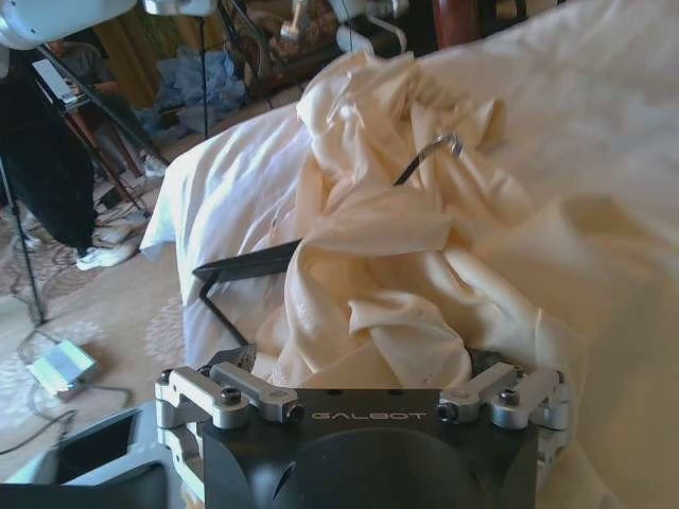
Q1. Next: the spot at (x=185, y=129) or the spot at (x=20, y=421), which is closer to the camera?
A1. spot at (x=20, y=421)

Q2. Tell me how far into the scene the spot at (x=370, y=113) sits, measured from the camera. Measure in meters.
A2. 0.50

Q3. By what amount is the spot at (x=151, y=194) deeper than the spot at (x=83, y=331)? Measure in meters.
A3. 1.07

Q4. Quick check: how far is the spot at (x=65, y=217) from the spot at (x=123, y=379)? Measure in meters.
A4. 0.89

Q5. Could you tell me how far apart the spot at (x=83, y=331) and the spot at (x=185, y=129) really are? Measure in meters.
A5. 2.51

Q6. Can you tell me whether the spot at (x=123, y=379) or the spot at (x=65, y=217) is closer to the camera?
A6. spot at (x=123, y=379)

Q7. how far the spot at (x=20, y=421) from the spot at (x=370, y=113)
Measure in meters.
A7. 1.40

